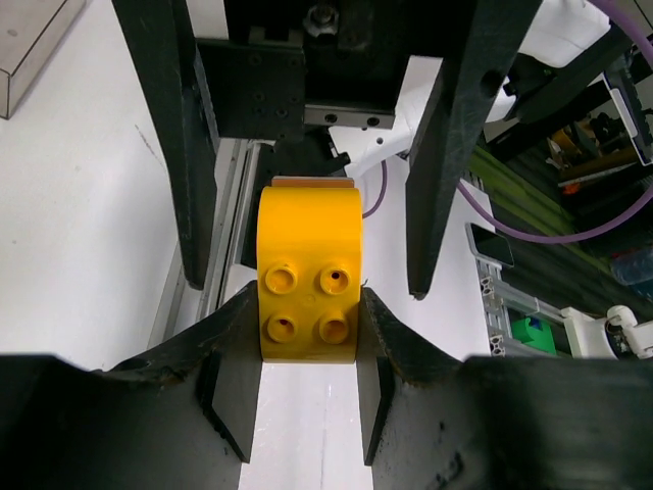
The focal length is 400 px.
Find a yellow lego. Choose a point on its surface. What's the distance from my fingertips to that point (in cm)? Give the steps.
Where the fingertips would meet: pixel (310, 293), depth: about 14.9 cm
Yellow lego: pixel (309, 237), depth: about 12.3 cm
Forward = object depth - fingertip depth = 12.3 - 14.9 = -2.6 cm
Right of the fingertips: about 0.1 cm
Down from the fingertips: about -2.0 cm
Distance = sqrt(forward^2 + right^2 + down^2) = sqrt((-2.6)^2 + 0.1^2 + (-2.0)^2) = 3.3 cm
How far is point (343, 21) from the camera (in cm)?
14.3
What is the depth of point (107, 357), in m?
0.364
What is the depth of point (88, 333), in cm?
36.2
